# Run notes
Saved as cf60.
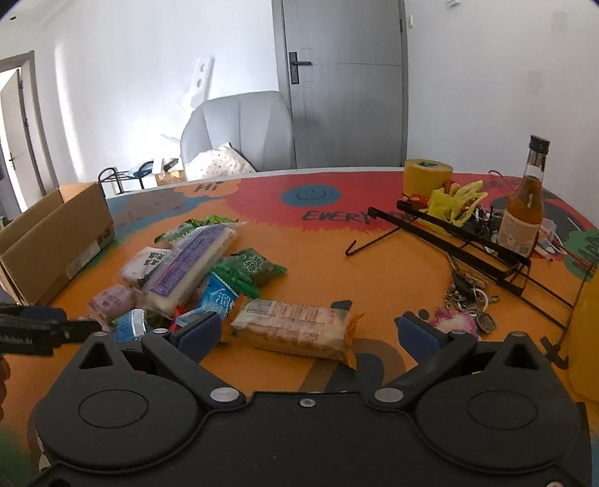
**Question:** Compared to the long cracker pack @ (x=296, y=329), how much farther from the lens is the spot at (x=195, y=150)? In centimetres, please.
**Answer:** 82.3 centimetres

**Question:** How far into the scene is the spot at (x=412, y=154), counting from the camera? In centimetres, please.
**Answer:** 174.8 centimetres

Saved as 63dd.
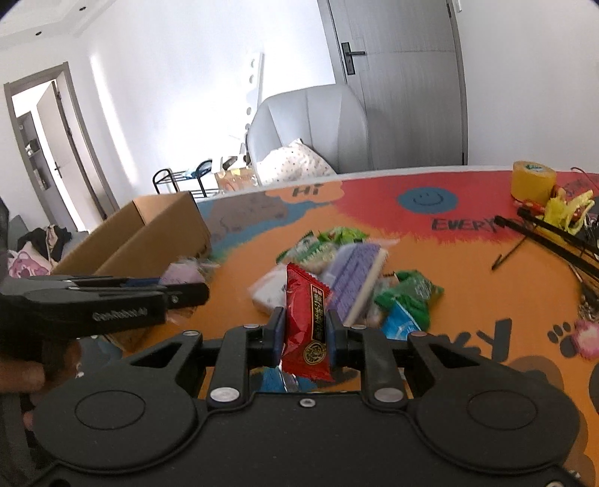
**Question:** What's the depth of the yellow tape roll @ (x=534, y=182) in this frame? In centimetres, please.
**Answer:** 30.8 centimetres

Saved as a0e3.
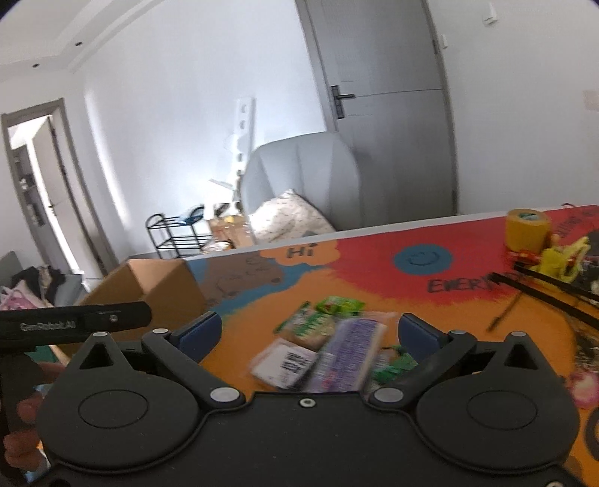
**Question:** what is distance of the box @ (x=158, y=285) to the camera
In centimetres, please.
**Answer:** 29.9 centimetres

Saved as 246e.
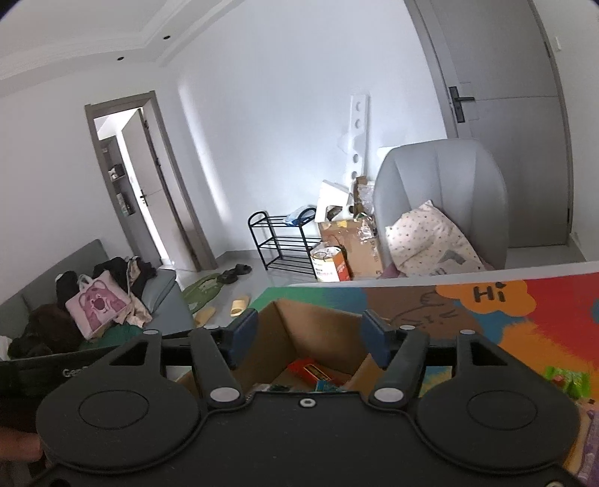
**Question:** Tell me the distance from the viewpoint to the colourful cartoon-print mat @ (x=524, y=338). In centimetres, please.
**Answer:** 25.8 centimetres

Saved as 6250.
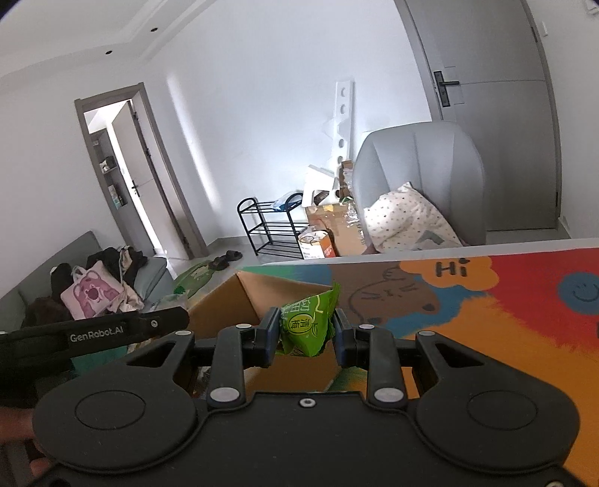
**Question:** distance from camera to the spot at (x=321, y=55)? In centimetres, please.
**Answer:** 159.7 centimetres

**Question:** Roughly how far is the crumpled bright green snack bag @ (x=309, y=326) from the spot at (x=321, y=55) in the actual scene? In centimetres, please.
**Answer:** 200.9 centimetres

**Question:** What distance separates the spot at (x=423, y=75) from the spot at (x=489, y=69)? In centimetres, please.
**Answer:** 44.5 centimetres

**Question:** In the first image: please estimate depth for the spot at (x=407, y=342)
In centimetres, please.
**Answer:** 11.4 centimetres

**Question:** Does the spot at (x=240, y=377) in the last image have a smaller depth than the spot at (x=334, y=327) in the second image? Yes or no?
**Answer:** yes

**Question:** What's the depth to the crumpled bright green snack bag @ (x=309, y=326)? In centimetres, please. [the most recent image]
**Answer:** 12.6 centimetres

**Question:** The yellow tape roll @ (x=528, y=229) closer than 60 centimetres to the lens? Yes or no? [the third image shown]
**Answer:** yes

